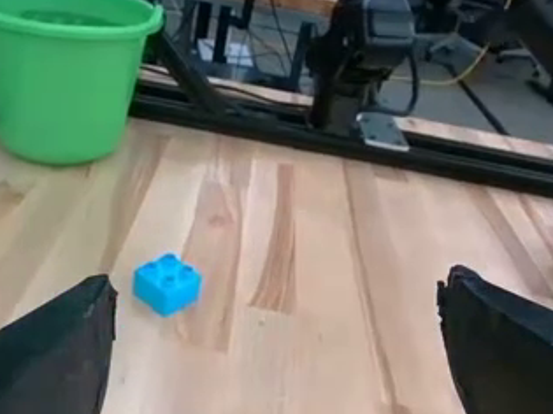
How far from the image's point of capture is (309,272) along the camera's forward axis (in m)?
0.439

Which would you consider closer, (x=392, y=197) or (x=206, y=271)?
(x=206, y=271)

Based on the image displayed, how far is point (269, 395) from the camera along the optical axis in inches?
12.80

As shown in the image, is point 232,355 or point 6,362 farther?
point 232,355

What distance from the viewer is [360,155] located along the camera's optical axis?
64.0cm

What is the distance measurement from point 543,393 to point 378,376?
0.292 meters

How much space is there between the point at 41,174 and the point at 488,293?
0.451 meters

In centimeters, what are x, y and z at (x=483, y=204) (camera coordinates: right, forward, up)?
(21.4, 61.2, 0.3)

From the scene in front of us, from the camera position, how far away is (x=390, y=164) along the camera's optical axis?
64.7cm

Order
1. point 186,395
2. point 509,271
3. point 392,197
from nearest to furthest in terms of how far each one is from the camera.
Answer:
point 186,395 → point 509,271 → point 392,197

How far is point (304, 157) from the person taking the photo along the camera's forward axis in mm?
621

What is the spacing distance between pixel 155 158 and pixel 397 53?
0.855ft

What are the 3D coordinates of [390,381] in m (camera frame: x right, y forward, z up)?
(0.070, 0.358, -0.107)

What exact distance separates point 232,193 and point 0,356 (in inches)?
17.67

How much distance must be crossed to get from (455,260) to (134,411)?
31.4cm

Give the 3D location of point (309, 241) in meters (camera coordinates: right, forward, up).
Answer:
(0.027, 0.477, -0.028)

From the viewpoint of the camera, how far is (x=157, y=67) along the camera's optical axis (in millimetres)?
715

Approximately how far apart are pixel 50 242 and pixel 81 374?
340mm

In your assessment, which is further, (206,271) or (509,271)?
(509,271)

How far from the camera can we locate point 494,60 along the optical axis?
15.496ft

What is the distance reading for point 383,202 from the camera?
0.567m

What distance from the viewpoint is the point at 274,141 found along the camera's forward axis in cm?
63.2

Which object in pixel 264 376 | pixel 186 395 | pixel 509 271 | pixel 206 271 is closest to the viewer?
pixel 186 395
